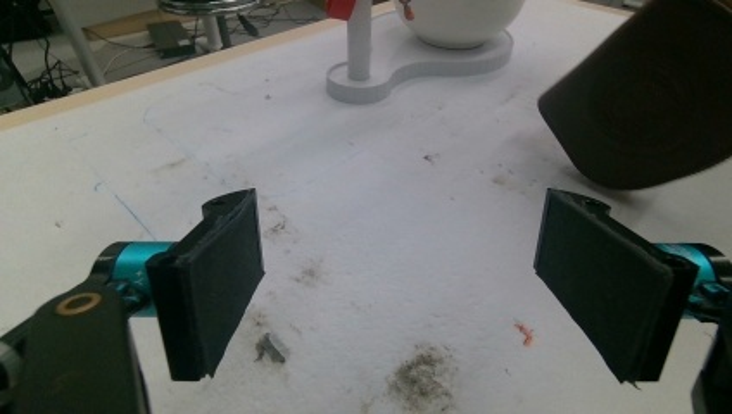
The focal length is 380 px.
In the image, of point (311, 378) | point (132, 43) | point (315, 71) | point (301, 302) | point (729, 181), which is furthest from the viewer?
point (132, 43)

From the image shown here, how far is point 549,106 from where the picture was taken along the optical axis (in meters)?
0.248

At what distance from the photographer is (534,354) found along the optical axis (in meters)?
0.166

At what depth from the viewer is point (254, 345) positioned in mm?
164

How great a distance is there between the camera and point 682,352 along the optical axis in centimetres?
16.9

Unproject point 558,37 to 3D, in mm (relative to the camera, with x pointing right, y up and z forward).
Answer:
(246, 218, 476)

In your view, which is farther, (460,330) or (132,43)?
(132,43)

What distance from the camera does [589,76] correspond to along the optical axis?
22.0cm

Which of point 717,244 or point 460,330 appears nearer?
point 460,330

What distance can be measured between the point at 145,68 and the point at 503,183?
6.578 ft

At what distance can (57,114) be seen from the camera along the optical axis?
30.2 centimetres

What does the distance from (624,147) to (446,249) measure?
127 mm

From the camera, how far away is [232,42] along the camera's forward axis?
4.483ft

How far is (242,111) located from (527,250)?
244mm

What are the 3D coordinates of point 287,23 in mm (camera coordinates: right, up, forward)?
(-475, 1109, 2247)

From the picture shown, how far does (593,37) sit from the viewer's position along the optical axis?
481 millimetres

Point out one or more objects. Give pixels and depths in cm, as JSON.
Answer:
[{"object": "dish", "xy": [648, 95], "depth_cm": 20.3}]

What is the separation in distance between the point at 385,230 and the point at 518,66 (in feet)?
0.949
